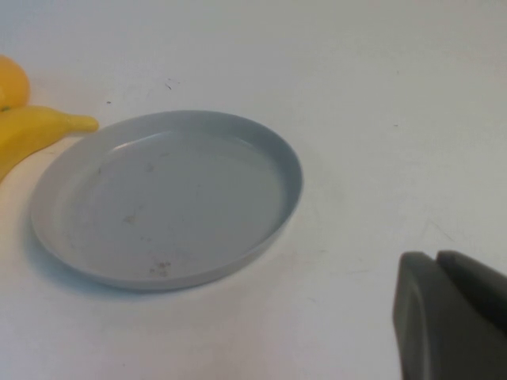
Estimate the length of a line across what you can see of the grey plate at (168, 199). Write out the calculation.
Actual size ≈ 18.0 cm
Opposite edges: (32, 220), (302, 180)
Size in pixels = √((302 - 32)² + (220 - 180)²) = 273 px
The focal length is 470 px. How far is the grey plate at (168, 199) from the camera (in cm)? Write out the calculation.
Depth = focal length × actual size / size in pixels = 470 × 18.0 / 273 = 31.0 cm
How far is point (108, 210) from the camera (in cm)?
32.9
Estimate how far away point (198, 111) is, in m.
0.40
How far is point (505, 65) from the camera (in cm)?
49.2
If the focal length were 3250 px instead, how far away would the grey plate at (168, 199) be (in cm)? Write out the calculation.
Depth = focal length × actual size / size in pixels = 3250 × 18.0 / 273 = 214.3 cm
